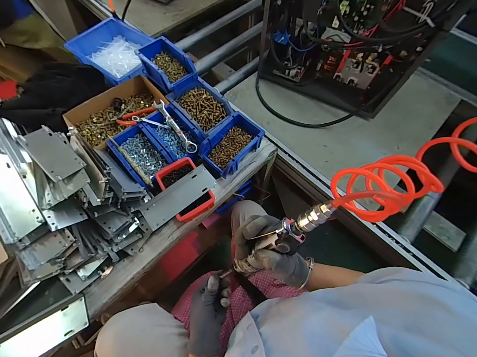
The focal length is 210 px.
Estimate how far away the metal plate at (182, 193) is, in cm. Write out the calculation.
Edges: (145, 221), (209, 173)
Actual size parallel to the image plane ≈ 19.0 cm
Apparent size = sqrt((209 - 145)^2 + (221 - 173)^2) = 80 px
Depth = focal length * actual size / apparent size = 210 * 19.0 / 80 = 49.9 cm
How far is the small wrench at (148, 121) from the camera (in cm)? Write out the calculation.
Edges: (131, 117), (169, 127)
Actual size parallel to the image plane ≈ 11.0 cm
Apparent size = sqrt((169 - 131)^2 + (127 - 117)^2) = 39 px
Depth = focal length * actual size / apparent size = 210 * 11.0 / 39 = 59.2 cm
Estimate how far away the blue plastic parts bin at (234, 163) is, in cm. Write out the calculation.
Edges: (254, 123), (209, 170)
Actual size parallel to the image plane ≈ 18.0 cm
Apparent size = sqrt((254 - 209)^2 + (170 - 123)^2) = 65 px
Depth = focal length * actual size / apparent size = 210 * 18.0 / 65 = 58.2 cm
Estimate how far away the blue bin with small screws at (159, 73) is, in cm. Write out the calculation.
Edges: (153, 40), (182, 88)
Actual size parallel to the image plane ≈ 16.5 cm
Apparent size = sqrt((182 - 153)^2 + (88 - 40)^2) = 56 px
Depth = focal length * actual size / apparent size = 210 * 16.5 / 56 = 61.9 cm
